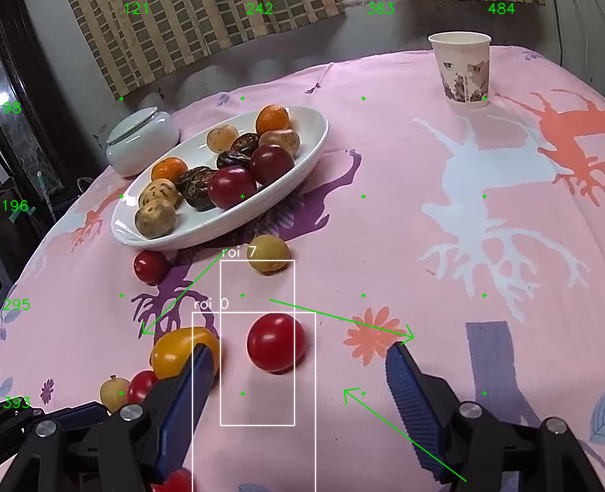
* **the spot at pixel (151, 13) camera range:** 807 millimetres.
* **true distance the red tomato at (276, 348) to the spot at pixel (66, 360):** 226 millimetres.
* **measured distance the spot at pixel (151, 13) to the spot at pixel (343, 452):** 1279 millimetres.
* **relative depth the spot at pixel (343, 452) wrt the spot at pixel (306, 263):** -93 millimetres.
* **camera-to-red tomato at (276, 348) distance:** 153 millimetres.
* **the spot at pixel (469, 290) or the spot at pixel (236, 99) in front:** The spot at pixel (469, 290).
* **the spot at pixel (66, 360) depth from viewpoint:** 222 millimetres.
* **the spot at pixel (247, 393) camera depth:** 160 millimetres.
